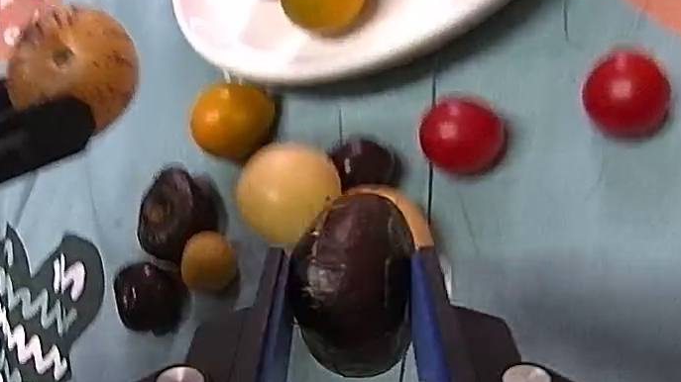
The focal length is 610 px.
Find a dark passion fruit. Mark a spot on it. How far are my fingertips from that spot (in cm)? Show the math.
Where the fingertips would meet: pixel (360, 281), depth ≈ 12.9 cm
Dark passion fruit: pixel (349, 286), depth ≈ 11.2 cm
Ahead = object depth - fingertip depth = 11.2 - 12.9 = -1.7 cm
Right of the fingertips ≈ -0.2 cm
Down from the fingertips ≈ -0.4 cm
Distance = √(ahead² + right² + down²) = √((-1.7)² + (-0.2)² + (-0.4)²) = 1.8 cm
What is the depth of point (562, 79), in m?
0.234
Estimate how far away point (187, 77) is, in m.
0.350
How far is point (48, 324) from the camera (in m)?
0.312
